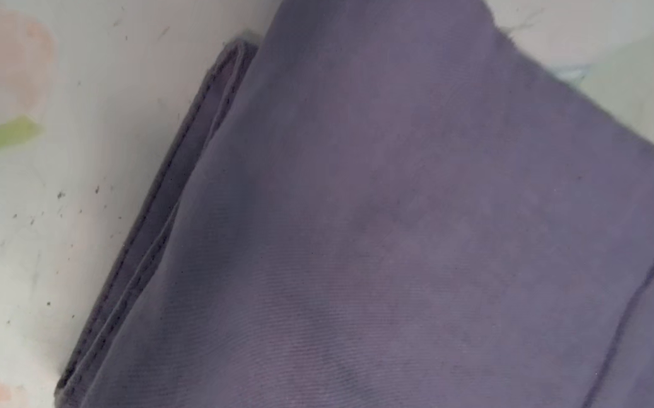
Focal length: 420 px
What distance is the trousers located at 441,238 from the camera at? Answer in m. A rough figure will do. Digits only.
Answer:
0.18
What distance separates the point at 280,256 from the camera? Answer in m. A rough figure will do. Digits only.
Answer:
0.16
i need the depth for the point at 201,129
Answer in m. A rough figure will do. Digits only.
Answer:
0.17
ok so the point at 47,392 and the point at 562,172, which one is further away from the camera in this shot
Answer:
point at 562,172
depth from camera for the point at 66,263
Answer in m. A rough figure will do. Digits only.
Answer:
0.15
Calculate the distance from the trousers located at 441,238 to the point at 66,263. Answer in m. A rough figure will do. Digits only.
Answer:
0.14
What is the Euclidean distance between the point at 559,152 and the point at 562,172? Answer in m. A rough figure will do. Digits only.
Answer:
0.01
